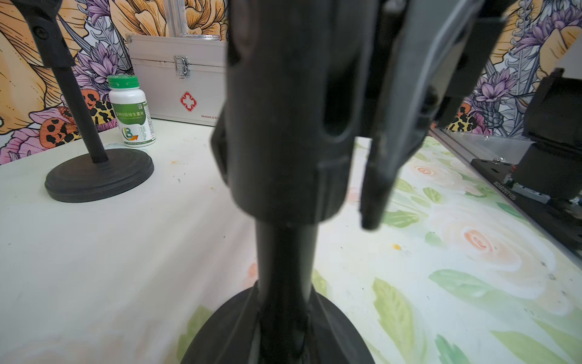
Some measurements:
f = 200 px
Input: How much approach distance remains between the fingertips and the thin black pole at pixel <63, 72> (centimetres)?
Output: 18.2 centimetres
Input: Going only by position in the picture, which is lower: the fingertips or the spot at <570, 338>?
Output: the spot at <570, 338>
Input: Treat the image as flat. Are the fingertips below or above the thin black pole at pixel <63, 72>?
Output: below
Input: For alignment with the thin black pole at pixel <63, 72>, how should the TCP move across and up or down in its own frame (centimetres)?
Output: 23.9 centimetres to the left, 8.2 centimetres up
